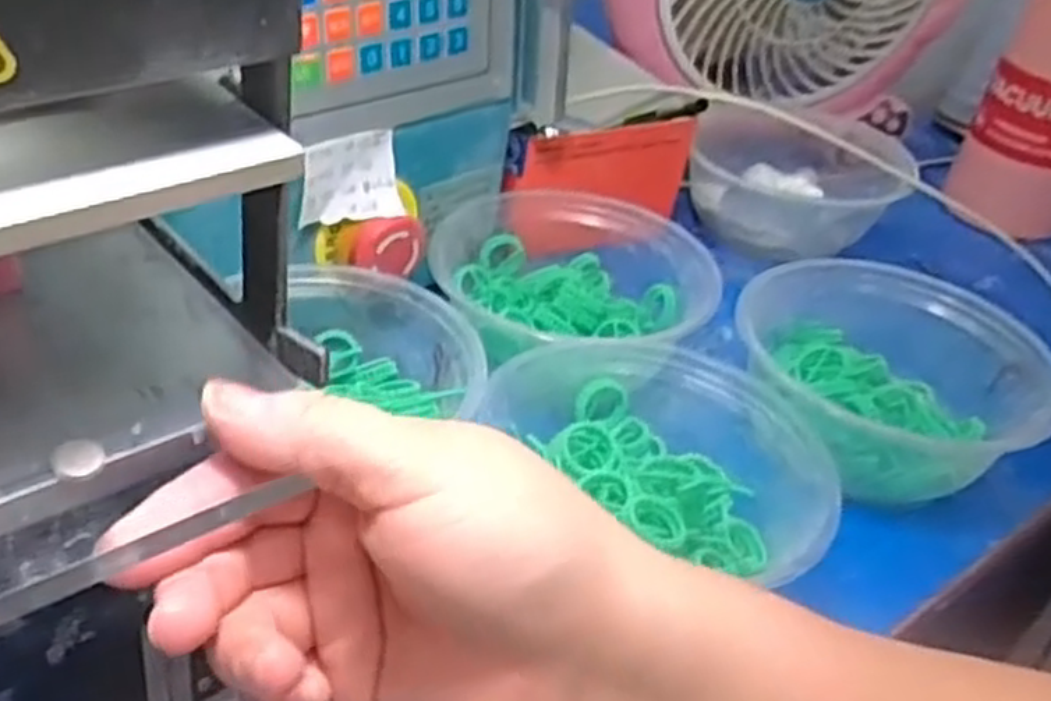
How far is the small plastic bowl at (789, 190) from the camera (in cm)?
64.0
